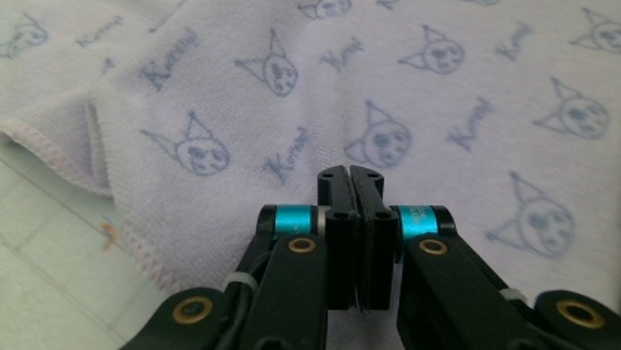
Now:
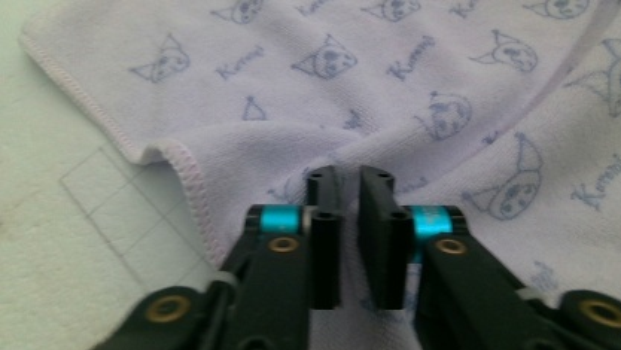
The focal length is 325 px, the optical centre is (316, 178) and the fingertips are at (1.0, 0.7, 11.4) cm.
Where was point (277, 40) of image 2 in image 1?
[136, 10]
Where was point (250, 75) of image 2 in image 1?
[110, 42]
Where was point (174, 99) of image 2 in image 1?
[31, 69]
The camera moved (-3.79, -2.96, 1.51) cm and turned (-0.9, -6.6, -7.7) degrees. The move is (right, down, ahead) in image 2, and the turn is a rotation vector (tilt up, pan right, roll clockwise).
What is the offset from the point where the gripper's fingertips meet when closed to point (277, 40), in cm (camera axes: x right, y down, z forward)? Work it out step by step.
Match in image 1: (136, 10)
Lens distortion: small
Without the rotation = (136, 10) rotated by (0.9, 6.6, 7.7) degrees = (204, -7)
Shift in x = 204 - 277 = -73 px
Pixels from centre = 204 - 316 = -112 px
Depth = (focal length * move right - pixels from centre * move ahead) / shift = (325 * (-3.79) - (-112) * 1.51) / (-73) = (-1231.75 - (-169.12)) / (-73) = -1062.63 / (-73) = 14.6 cm
Right of the camera = (x - centre x) * depth / focal length = (277 - 316) * 14.6 / 325 = -1.8 cm
Down from the camera = (y - centre y) * depth / focal length = (40 - 178) * 14.6 / 325 = -6.2 cm
From the fingertips = (right, down, depth) - fingertips = (-1.8, -6.2, 14.6) - (1.0, 0.7, 11.4) = (-2.8, -6.9, 3.2) cm
Between the fingers? no
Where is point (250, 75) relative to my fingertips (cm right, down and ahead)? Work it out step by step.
Match in image 1: (110, 42)
Lens distortion: small
Without the rotation = (110, 42) rotated by (0.9, 6.6, 7.7) degrees = (177, 22)
Shift in x = 177 - 250 = -73 px
Pixels from centre = 177 - 316 = -139 px
Depth = (focal length * move right - pixels from centre * move ahead) / shift = (325 * (-3.79) - (-139) * 1.51) / (-73) = (-1231.75 - (-209.89)) / (-73) = -1021.86 / (-73) = 14.0 cm
Right of the camera = (x - centre x) * depth / focal length = (250 - 316) * 14.0 / 325 = -2.8 cm
Down from the camera = (y - centre y) * depth / focal length = (75 - 178) * 14.0 / 325 = -4.4 cm
From the fingertips = (right, down, depth) - fingertips = (-2.8, -4.4, 14.0) - (1.0, 0.7, 11.4) = (-3.8, -5.1, 2.6) cm
Between the fingers? no
